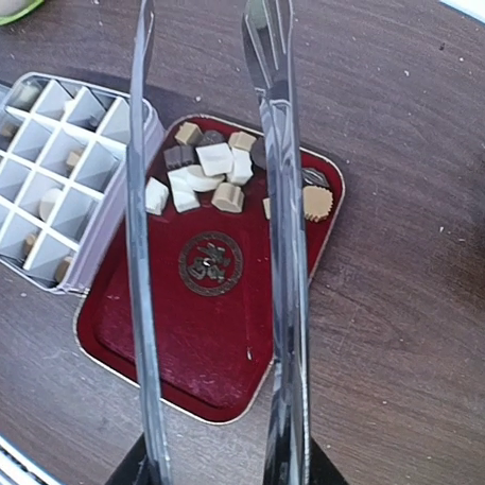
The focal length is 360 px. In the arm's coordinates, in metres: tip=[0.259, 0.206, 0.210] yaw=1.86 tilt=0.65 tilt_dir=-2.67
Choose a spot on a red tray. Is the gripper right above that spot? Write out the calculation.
Red tray: pixel (215, 334)
Going straight down, the gripper lands at: (257, 372)
Gap right in the image: about -0.034 m
Gap up in the image: about 0.031 m
Image right, in the arm's axes = (cos(yaw), sin(yaw)) = (cos(1.86), sin(1.86)) = (-0.285, 0.958)
Image up, in the arm's axes = (-sin(yaw), cos(yaw)) = (-0.958, -0.285)
Move = gap right * image right + gap up * image up = -0.034 * (-0.285, 0.958) + 0.031 * (-0.958, -0.285) = (-0.020, -0.041) m
Goal = tip + move = (0.259, 0.206) + (-0.020, -0.041) = (0.239, 0.165) m
Distance to move = sqrt((-0.020)^2 + (-0.041)^2) = 0.046 m
Lined up (within 0.02 m)? 0.046 >= 0.02, so no
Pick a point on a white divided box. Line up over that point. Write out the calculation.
White divided box: pixel (55, 145)
Going straight down, the gripper lands at: (257, 372)
Gap right in the image: about -0.177 m
Gap up in the image: about 0.199 m
Image right, in the arm's axes = (cos(yaw), sin(yaw)) = (cos(1.86), sin(1.86)) = (-0.285, 0.958)
Image up, in the arm's axes = (-sin(yaw), cos(yaw)) = (-0.958, -0.285)
Move = gap right * image right + gap up * image up = -0.177 * (-0.285, 0.958) + 0.199 * (-0.958, -0.285) = (-0.140, -0.226) m
Goal = tip + move = (0.259, 0.206) + (-0.140, -0.226) = (0.119, -0.020) m
Distance to move = sqrt((-0.140)^2 + (-0.226)^2) = 0.266 m
Lined up to begin with (within 0.02 m)? 0.266 >= 0.02, so no
